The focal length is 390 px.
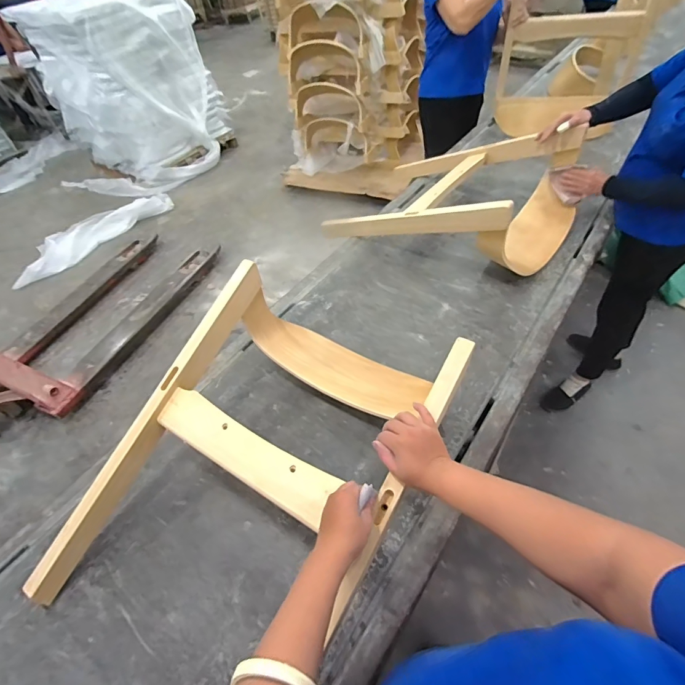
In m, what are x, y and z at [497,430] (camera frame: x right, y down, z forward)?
(0.332, 0.188, 0.836)

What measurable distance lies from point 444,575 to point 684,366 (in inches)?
53.46

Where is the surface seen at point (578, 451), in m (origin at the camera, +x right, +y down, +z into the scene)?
(0.887, 0.411, 1.473)

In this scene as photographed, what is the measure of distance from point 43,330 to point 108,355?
1.466ft

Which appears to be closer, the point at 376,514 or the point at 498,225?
the point at 376,514

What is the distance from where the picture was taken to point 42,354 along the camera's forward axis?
6.958 ft

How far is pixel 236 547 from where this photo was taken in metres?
0.743

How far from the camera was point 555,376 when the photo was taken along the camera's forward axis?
174.7 cm

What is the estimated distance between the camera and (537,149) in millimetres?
1225

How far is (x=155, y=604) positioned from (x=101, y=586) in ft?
0.395

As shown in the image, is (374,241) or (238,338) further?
(374,241)

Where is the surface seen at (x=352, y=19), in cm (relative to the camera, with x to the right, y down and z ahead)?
(5.4, -181.1, 219.8)

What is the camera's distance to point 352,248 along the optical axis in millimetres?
1306

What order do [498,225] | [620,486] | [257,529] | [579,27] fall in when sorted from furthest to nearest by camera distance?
1. [579,27]
2. [620,486]
3. [498,225]
4. [257,529]

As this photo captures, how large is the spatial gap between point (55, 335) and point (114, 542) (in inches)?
70.61

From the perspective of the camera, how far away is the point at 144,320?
215.5cm

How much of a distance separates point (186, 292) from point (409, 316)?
167.9cm

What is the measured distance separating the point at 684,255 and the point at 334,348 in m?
1.169

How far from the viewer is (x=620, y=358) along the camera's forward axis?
1.702 m

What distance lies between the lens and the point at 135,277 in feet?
8.112

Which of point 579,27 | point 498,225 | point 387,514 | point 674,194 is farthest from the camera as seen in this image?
point 579,27

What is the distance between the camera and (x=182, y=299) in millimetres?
2312
